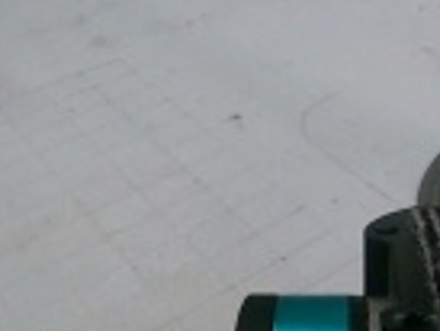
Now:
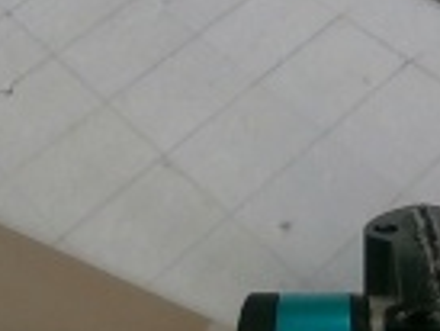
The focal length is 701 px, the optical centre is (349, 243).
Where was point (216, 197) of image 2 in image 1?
out of view
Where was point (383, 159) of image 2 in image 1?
out of view
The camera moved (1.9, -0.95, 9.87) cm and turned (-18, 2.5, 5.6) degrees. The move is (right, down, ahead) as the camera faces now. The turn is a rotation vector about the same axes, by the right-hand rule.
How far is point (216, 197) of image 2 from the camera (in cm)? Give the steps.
Same point in image 1: out of view, so can't triangulate
Estimated depth ≈ 12.7 cm
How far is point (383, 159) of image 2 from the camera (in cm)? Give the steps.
Same point in image 1: out of view, so can't triangulate
Estimated depth ≈ 12.8 cm
